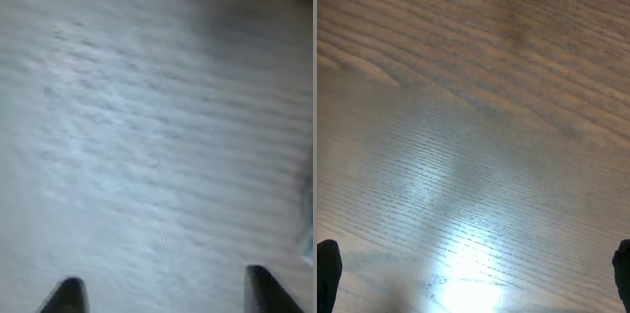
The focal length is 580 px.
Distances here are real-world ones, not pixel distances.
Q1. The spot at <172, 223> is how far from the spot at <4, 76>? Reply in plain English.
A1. roughly 60 mm

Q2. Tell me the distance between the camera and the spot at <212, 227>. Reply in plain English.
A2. I'd say 160 mm.

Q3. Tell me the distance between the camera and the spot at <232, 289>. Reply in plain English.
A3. It's 170 mm away.

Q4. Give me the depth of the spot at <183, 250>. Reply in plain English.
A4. 166 mm.

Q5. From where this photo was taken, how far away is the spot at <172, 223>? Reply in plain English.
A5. It's 162 mm away.

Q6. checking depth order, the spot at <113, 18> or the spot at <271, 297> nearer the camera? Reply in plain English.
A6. The spot at <271, 297>, by the look of it.

